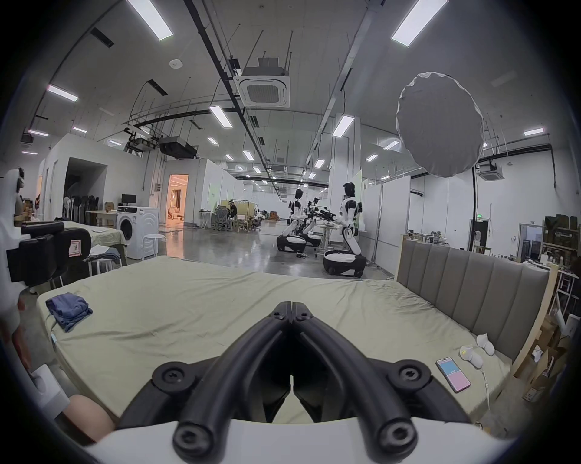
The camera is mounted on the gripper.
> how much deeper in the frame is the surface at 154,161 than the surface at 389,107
roughly 1.30 m
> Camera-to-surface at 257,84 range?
roughly 2.38 m
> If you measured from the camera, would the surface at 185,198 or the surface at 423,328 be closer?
the surface at 423,328
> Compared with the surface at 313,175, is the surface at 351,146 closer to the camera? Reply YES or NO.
YES
